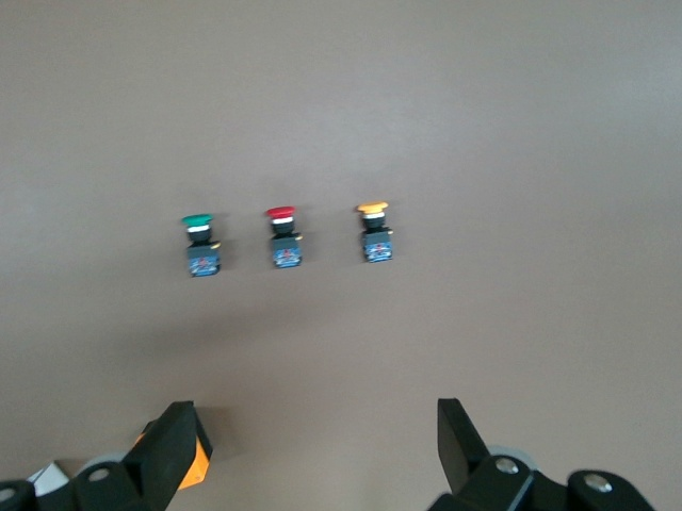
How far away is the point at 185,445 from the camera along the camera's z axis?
5.63 inches

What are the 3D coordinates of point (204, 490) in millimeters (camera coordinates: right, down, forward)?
(-212, 355, 621)

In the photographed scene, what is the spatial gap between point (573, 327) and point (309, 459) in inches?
17.91

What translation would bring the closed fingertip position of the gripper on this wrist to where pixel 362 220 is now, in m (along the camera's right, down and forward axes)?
(0.038, -0.110, 0.406)

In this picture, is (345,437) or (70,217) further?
(345,437)

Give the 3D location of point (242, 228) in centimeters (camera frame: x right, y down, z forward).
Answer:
(-13.6, -3.9, 55.7)

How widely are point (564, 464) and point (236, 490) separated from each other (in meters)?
0.534

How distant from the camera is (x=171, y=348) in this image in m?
0.577

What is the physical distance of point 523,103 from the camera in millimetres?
563

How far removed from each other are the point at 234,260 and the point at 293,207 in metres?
0.108

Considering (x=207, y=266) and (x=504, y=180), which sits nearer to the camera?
(x=207, y=266)

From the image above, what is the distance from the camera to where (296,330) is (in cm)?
59.0

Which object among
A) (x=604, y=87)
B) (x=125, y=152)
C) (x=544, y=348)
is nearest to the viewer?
(x=125, y=152)

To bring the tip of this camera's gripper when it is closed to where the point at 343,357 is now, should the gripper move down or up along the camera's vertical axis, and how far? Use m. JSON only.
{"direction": "down", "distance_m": 0.087}

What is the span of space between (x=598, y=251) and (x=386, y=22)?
448 millimetres

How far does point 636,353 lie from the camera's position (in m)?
0.652

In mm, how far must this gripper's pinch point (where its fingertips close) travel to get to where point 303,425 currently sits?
496

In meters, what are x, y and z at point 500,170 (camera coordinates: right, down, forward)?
(0.220, -0.121, 0.577)

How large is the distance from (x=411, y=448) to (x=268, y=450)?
22.3 centimetres

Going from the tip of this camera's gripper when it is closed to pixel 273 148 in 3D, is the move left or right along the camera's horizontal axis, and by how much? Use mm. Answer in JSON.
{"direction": "left", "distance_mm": 81}

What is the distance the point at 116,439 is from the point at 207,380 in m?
0.159

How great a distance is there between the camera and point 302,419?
0.616 m

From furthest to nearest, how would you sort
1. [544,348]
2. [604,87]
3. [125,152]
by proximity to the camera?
1. [544,348]
2. [604,87]
3. [125,152]

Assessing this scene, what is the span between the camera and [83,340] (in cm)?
56.2

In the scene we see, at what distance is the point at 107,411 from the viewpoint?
583mm

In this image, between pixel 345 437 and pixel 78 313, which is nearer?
pixel 78 313

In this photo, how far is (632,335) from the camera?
25.39 inches
